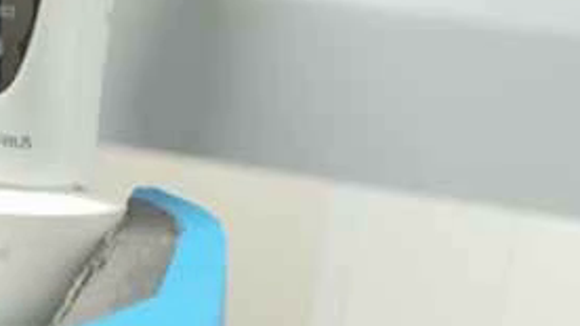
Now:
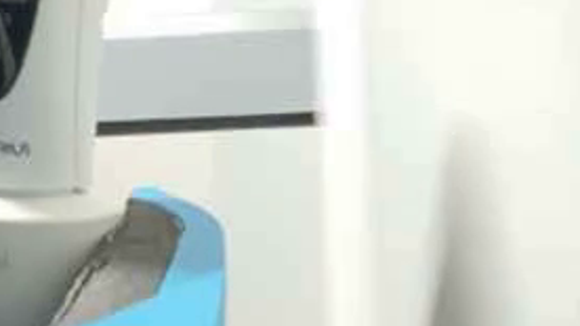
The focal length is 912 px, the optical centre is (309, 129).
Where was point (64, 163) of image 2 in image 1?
moved
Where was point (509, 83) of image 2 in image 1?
out of view
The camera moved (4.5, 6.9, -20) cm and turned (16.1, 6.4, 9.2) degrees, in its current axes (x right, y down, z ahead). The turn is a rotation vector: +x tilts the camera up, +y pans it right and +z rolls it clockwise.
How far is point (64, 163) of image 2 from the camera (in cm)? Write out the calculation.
Same point in image 1: it moved, so can't triangulate
Estimated depth: about 12.3 cm
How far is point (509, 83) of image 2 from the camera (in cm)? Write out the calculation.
Same point in image 1: out of view, so can't triangulate
Estimated depth: about 39.5 cm
